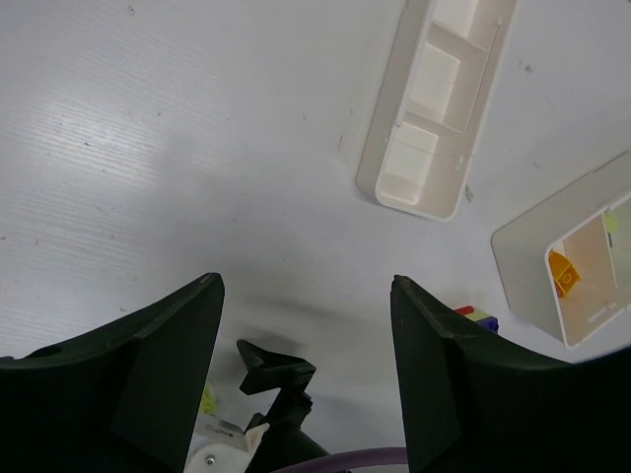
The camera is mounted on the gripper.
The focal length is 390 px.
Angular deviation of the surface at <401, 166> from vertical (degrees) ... 88
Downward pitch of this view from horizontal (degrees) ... 67
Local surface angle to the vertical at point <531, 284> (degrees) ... 7
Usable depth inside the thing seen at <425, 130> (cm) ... 5.6
